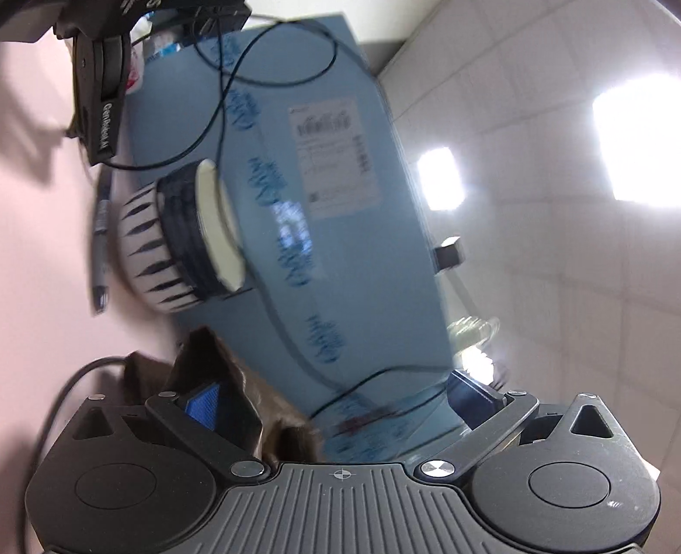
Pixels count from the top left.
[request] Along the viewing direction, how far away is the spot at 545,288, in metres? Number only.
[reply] 2.511
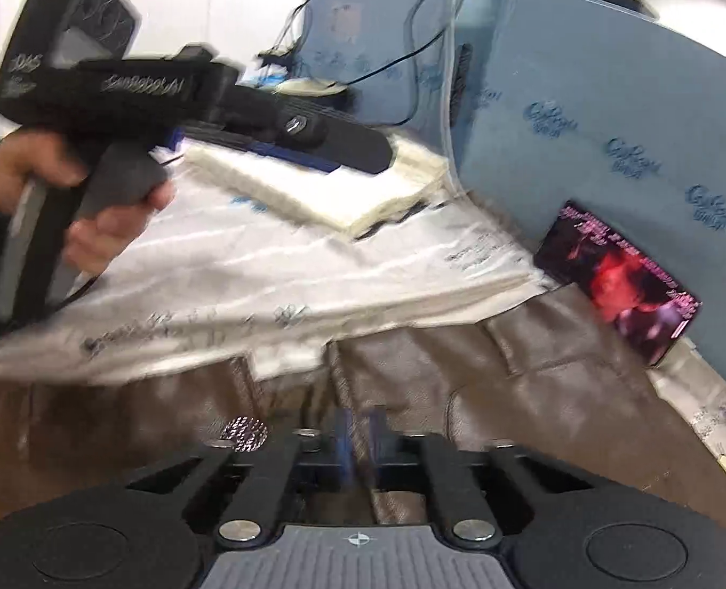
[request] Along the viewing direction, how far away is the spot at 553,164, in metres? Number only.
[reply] 0.334
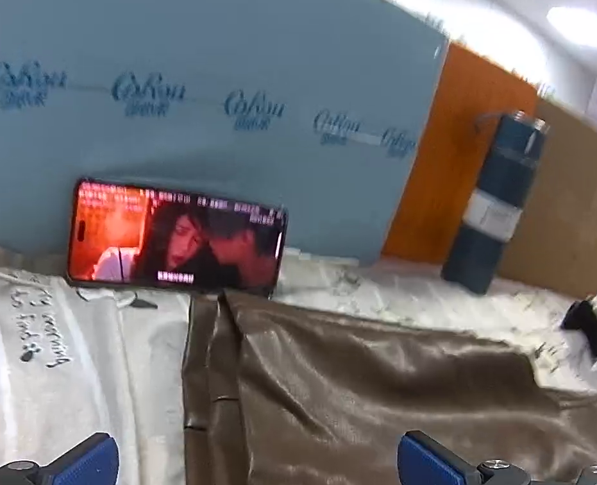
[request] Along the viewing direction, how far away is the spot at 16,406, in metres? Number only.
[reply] 0.175
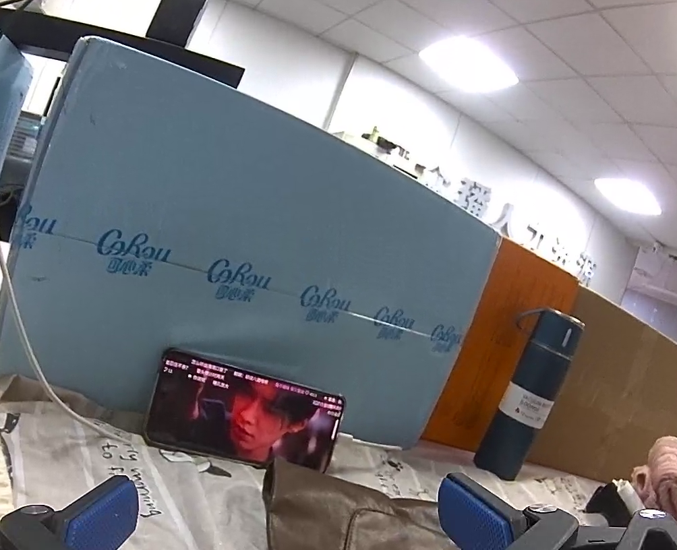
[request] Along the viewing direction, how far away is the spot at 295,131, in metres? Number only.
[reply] 0.381
